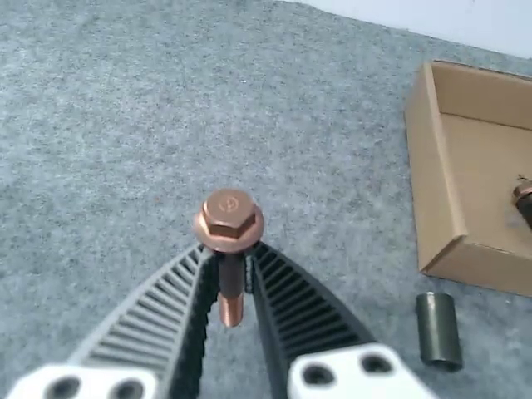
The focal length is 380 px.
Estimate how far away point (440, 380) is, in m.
0.189
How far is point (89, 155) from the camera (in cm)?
25.0
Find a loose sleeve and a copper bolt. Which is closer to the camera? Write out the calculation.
Loose sleeve: pixel (438, 329), depth ≈ 19.0 cm
Copper bolt: pixel (229, 219), depth ≈ 11.0 cm
Compare the depths: 11.0 < 19.0
Closer to the camera: copper bolt
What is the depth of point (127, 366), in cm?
7.7
